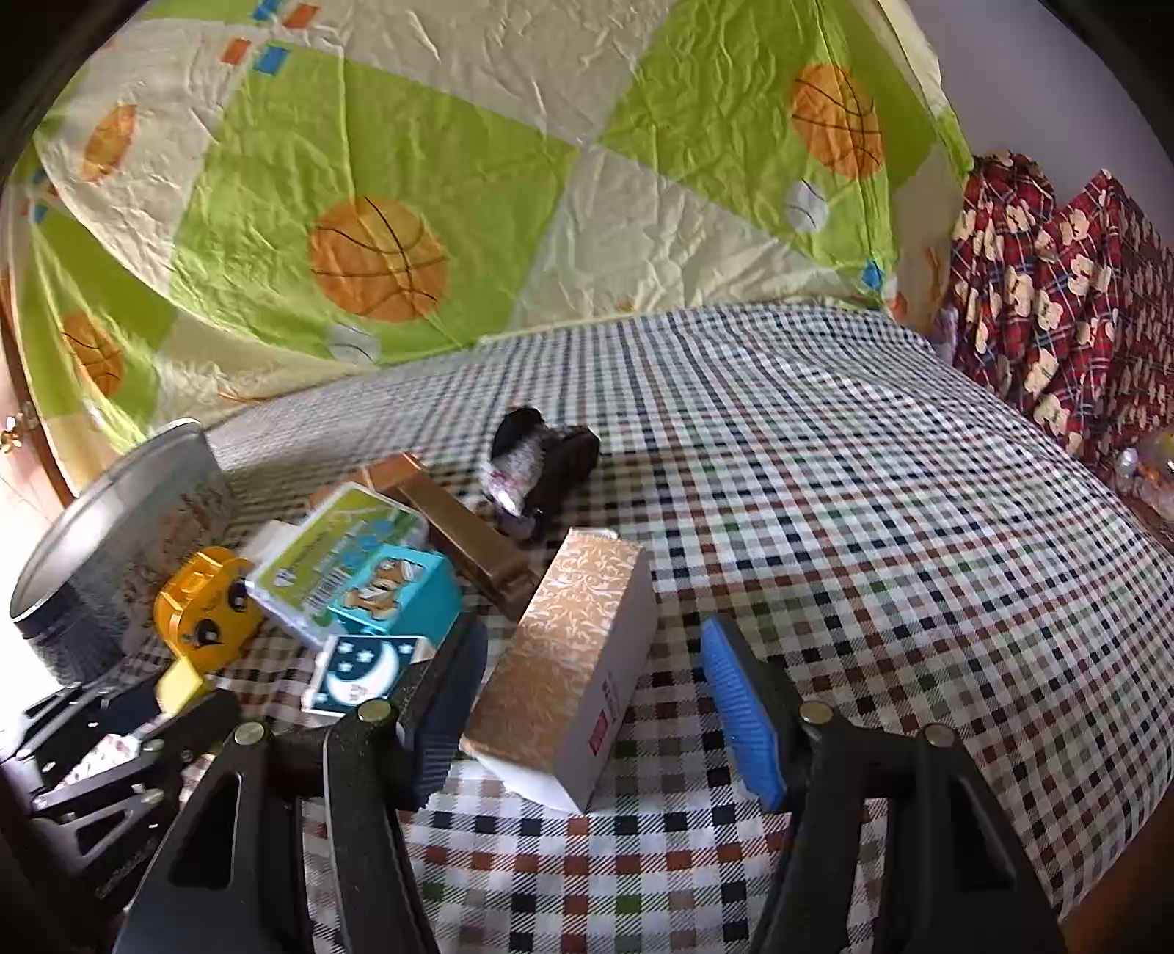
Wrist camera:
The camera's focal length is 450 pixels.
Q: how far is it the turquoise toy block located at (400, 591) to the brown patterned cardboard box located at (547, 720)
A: 8.2 centimetres
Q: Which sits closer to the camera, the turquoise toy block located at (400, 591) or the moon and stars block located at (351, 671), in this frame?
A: the moon and stars block
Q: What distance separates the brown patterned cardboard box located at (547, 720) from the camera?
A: 9.3 centimetres
